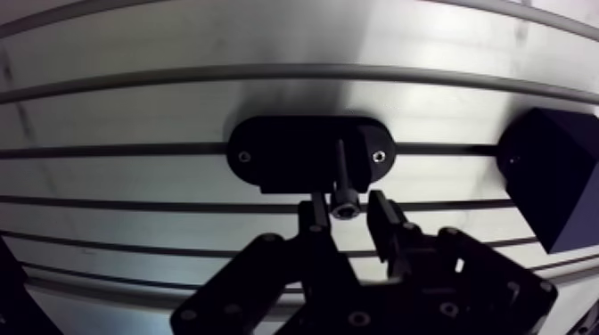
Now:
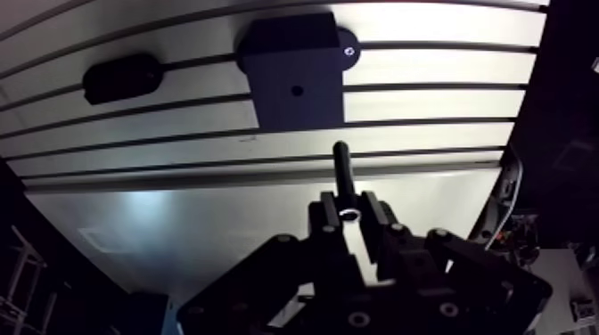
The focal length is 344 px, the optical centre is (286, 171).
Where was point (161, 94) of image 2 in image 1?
hidden
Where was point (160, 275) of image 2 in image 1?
out of view
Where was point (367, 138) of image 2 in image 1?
hidden
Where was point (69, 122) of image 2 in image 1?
[150, 206]
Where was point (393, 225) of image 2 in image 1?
on the gripper
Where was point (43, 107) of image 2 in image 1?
[104, 170]
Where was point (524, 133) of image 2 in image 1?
hidden
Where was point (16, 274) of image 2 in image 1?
out of view
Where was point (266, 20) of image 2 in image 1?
[548, 110]
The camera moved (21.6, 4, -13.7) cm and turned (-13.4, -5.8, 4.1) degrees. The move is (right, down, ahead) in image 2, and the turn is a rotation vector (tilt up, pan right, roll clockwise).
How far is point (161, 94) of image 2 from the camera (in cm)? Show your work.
Same point in image 1: hidden, so can't triangulate
Depth ≈ 35.9 cm
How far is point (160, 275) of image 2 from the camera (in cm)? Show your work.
Same point in image 1: out of view, so can't triangulate
Depth ≈ 69.9 cm
